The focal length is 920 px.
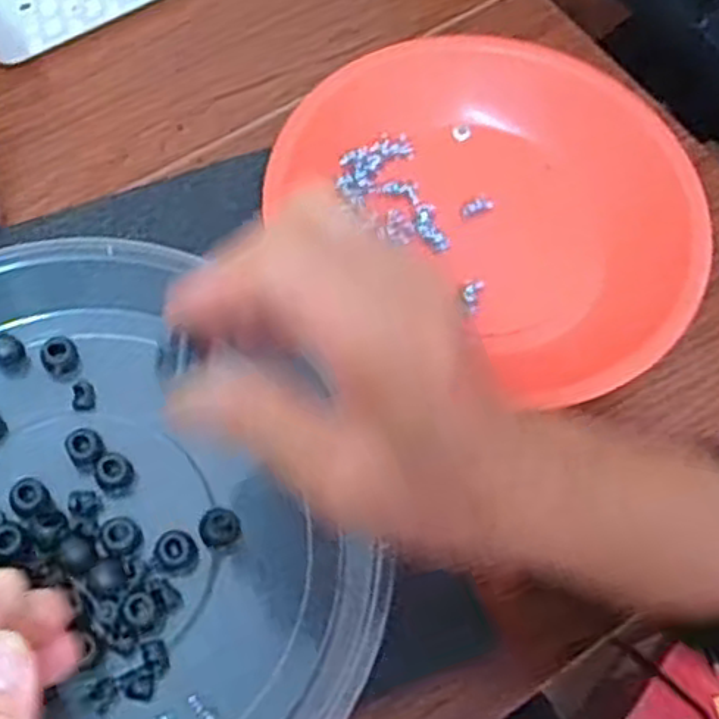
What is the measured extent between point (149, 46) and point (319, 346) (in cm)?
30.8

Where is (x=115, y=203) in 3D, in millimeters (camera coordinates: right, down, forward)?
(-118, -75, 432)

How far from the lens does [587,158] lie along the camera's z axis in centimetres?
46.8

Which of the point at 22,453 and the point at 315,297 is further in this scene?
the point at 22,453

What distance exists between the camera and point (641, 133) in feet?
1.514

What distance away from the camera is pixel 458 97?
47.5cm

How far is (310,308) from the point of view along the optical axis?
9.38 inches

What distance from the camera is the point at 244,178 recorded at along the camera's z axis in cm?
45.0

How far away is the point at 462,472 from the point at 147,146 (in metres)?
0.281

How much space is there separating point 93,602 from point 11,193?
0.204 meters

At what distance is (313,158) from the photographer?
1.454ft

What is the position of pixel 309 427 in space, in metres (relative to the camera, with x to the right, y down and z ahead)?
(-0.014, 0.018, 0.249)

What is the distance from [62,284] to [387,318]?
0.230m

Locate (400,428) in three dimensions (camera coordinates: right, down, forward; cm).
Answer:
(1.0, 1.8, 24.0)

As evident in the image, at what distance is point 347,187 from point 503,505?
23.1 cm

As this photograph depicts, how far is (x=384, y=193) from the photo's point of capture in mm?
452

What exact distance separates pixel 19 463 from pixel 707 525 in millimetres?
258

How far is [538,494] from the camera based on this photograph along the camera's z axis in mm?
267

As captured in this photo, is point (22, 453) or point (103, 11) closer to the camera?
point (22, 453)

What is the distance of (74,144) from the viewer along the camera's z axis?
44.9cm

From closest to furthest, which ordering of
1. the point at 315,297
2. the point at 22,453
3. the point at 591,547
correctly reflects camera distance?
the point at 315,297 < the point at 591,547 < the point at 22,453

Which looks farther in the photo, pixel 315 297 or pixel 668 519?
pixel 668 519

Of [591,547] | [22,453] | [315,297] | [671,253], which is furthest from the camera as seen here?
[671,253]
